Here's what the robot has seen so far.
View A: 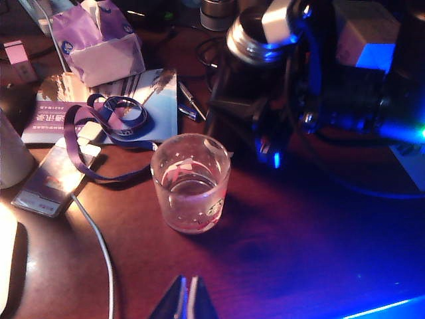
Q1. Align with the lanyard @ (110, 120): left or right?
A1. left

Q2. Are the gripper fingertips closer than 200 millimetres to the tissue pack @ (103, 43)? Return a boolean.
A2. false

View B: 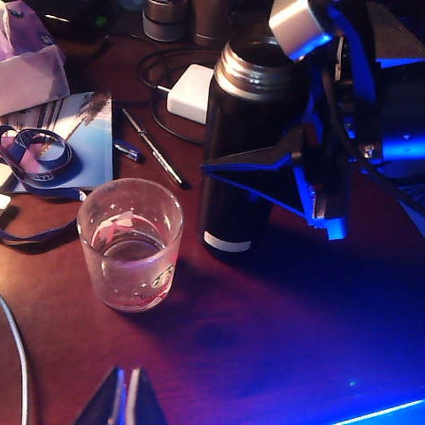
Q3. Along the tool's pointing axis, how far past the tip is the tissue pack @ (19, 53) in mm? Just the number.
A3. 389

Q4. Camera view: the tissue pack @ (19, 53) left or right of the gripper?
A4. left

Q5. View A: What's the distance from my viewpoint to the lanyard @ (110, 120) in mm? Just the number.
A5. 427

